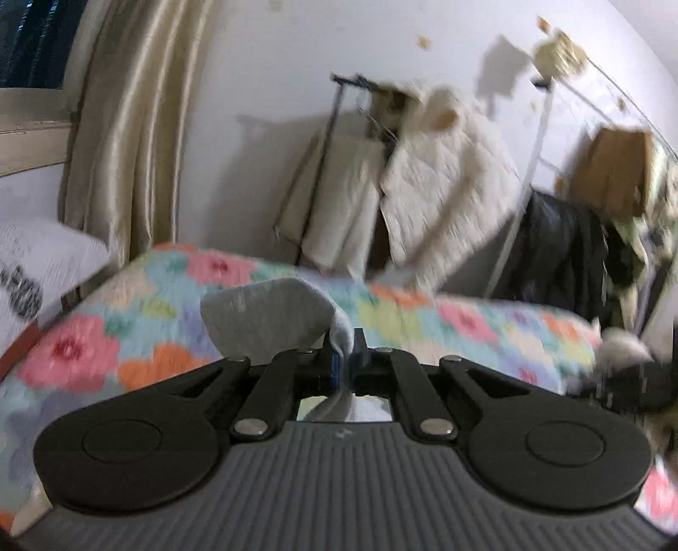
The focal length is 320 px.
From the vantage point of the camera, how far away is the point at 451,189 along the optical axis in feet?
3.07

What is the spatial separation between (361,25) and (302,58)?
28.6 cm

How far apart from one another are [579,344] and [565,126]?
3.818 ft

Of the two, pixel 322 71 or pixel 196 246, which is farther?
pixel 196 246

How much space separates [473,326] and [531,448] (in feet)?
2.29

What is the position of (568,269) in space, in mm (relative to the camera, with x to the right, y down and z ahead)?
(997, 29, 1130)

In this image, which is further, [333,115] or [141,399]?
[333,115]

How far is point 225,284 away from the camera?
570 mm

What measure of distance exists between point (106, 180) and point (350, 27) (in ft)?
3.50

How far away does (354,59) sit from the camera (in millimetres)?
1074

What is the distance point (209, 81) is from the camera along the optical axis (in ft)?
3.41

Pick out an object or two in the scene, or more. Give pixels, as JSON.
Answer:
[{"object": "garment", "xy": [263, 318]}, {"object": "pillow", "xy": [34, 271]}]

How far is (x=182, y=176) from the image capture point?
1.16 meters

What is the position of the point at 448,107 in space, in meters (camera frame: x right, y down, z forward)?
(0.274, -0.402, 0.711)

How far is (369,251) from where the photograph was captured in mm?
1006

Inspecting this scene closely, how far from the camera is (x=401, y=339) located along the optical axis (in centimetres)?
56.1

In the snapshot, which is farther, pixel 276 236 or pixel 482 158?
pixel 276 236

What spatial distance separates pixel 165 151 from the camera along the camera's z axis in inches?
30.19
